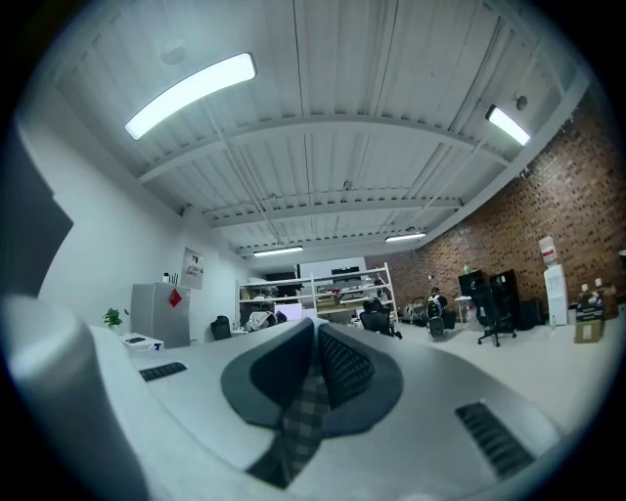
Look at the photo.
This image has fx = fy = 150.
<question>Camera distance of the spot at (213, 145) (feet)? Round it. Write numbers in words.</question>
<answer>three feet</answer>
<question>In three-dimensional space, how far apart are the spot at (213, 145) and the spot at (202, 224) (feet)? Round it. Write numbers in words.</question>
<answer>five feet</answer>
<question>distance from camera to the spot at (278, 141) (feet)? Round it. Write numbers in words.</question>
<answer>four feet</answer>
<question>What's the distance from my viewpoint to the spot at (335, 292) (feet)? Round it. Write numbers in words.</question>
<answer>eleven feet</answer>
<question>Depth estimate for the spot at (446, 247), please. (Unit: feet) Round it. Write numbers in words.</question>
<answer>ten feet</answer>
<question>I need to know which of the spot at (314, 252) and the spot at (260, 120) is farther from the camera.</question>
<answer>the spot at (314, 252)</answer>
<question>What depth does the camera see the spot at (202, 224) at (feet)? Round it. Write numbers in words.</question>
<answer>seven feet</answer>
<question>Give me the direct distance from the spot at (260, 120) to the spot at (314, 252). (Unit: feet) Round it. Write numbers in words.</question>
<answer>eleven feet</answer>
